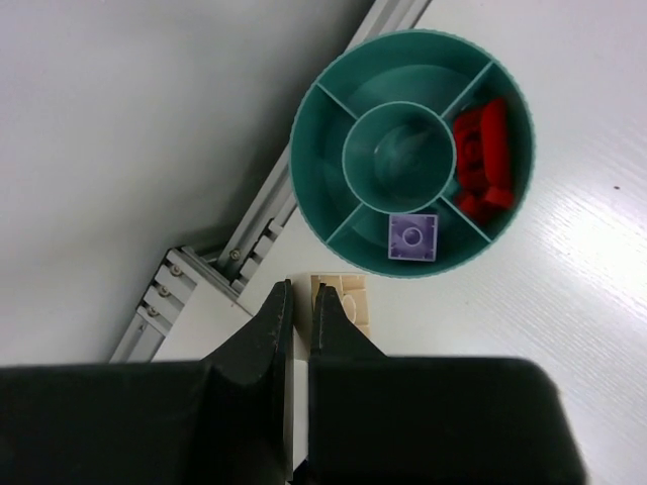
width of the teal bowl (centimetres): 14.4
